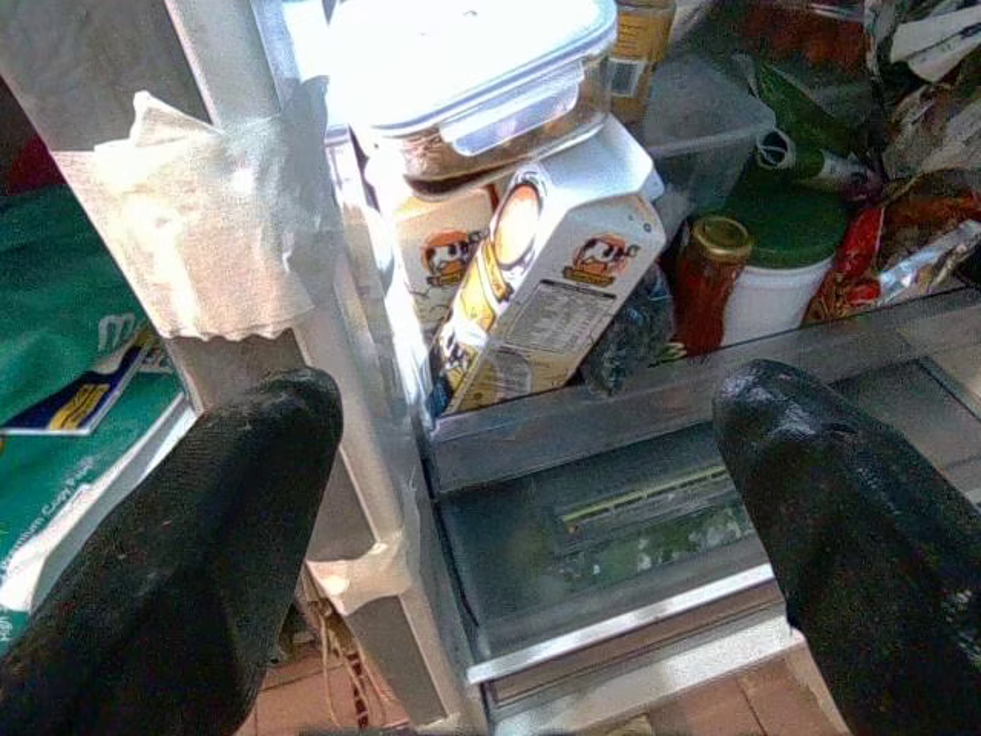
If an opening were sized for the milk carton at column 577, row 233 but the red-lidded jar needed to pass through, would it be too narrow or too wide?

too wide

From one position equally far from both, which of the red-lidded jar or the milk carton at column 577, row 233 would still fit entirely in the frame at a tighter zoom?

the red-lidded jar

Suppose a robot must pull the green lid, not push it, so it ends up further off-centre in the image. Which side of the green lid should the gripper hold, right or left?

right

Looking at a transparency of this image from the side where it reads correctly, is the green lid to the right or left?

right

